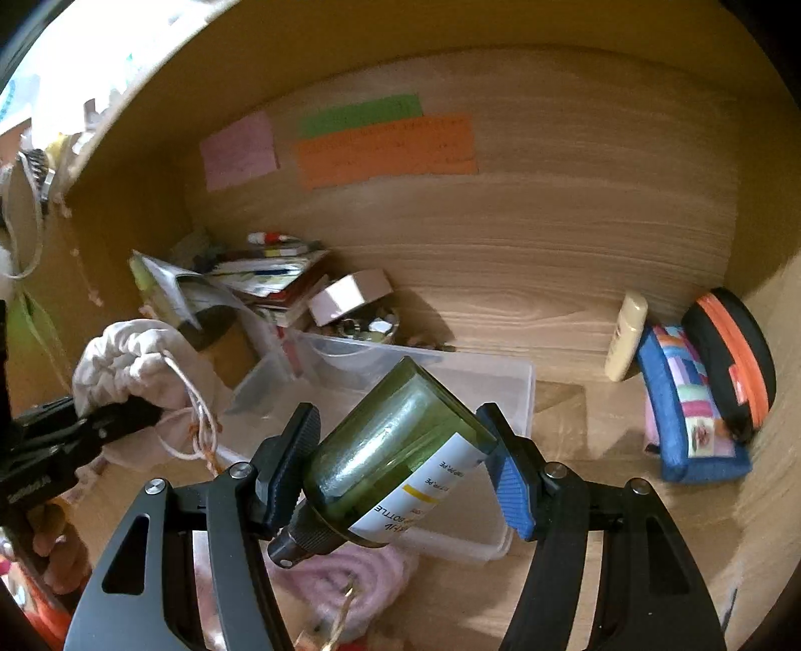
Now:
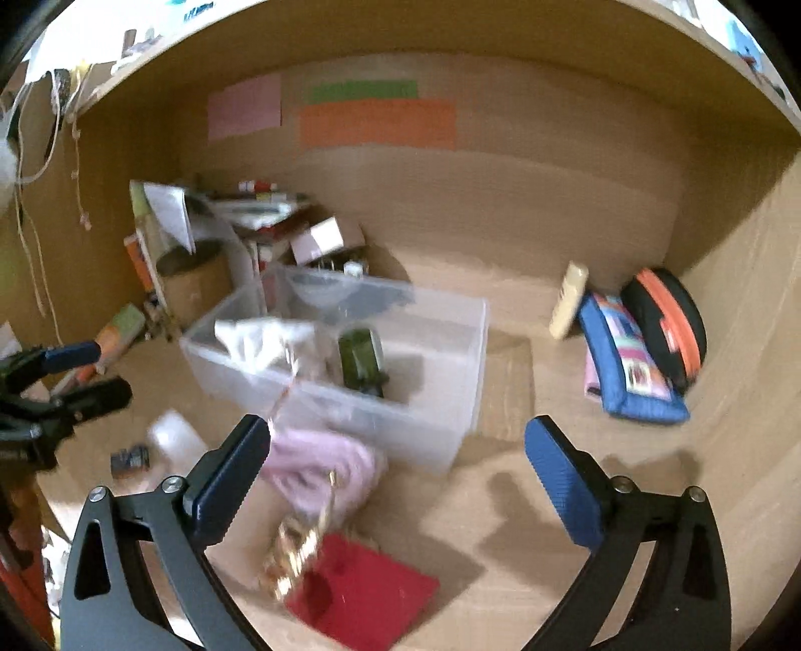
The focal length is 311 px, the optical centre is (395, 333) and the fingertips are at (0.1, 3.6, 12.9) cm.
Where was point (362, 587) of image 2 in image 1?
out of view
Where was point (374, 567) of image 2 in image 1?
out of view
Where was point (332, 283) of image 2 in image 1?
[357, 348]
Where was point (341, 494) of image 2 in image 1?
[366, 599]
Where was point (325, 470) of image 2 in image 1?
[350, 574]
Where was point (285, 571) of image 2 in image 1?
out of view
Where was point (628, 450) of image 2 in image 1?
[679, 515]
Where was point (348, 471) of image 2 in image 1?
[374, 576]
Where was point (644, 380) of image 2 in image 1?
[707, 441]
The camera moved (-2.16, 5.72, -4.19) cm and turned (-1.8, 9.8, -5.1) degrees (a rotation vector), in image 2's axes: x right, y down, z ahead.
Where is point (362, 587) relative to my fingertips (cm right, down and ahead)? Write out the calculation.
Match in image 1: out of view, so can't triangulate
Depth ≈ 12.8 cm
Right of the camera ≈ -1.8 cm
Down from the camera ≈ 14.0 cm
Offset = (right, down, depth) - fingertips = (-1.8, 14.0, 12.8) - (0.1, 3.6, 12.9) = (-1.9, 10.4, -0.1) cm
If I closed now, would that point be between the fingertips? no
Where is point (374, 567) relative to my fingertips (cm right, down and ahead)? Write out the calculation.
Match in image 1: out of view, so can't triangulate
Depth ≈ 13.5 cm
Right of the camera ≈ -1.2 cm
Down from the camera ≈ 12.8 cm
Offset = (right, down, depth) - fingertips = (-1.2, 12.8, 13.5) - (0.1, 3.6, 12.9) = (-1.3, 9.2, 0.6) cm
If I closed now, would that point be between the fingertips? no
